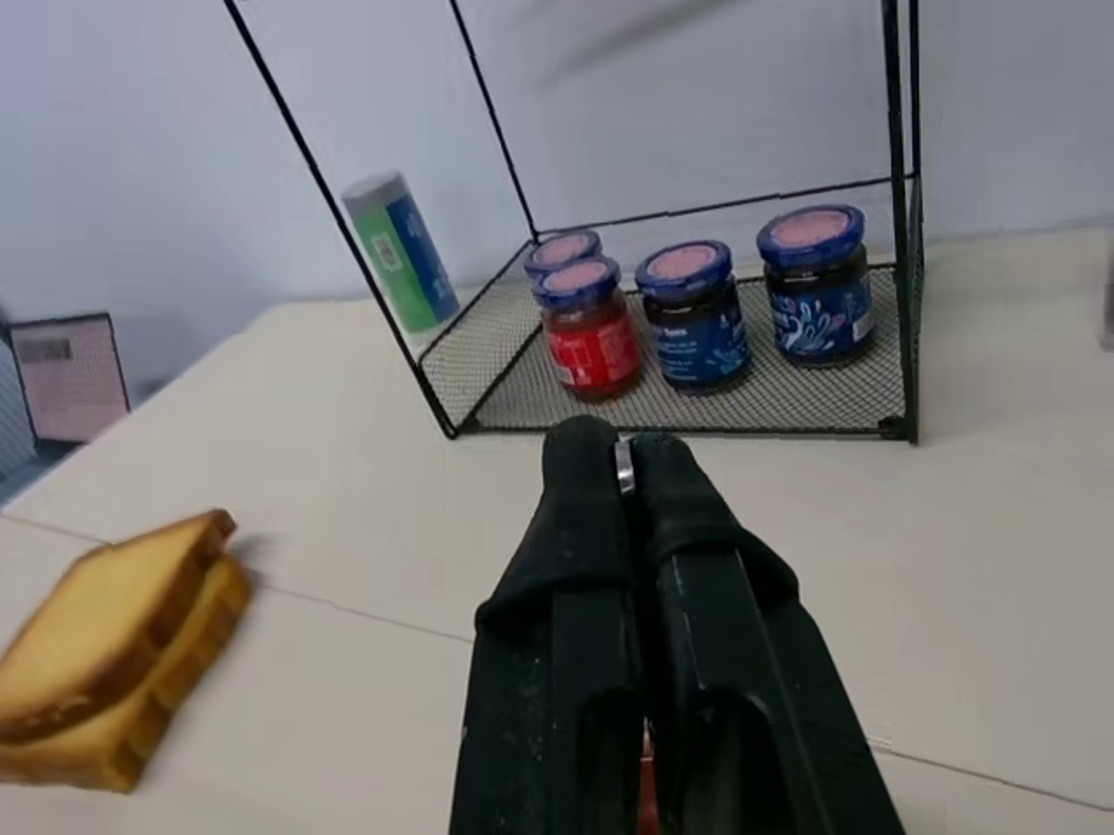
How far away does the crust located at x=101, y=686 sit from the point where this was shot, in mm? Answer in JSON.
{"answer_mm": 337}

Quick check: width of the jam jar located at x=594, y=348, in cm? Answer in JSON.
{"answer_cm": 5.3}

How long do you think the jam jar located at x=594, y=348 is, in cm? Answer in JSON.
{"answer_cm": 8.8}

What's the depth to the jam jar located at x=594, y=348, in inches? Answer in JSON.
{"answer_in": 17.3}

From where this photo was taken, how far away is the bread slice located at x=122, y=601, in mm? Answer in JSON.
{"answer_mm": 385}

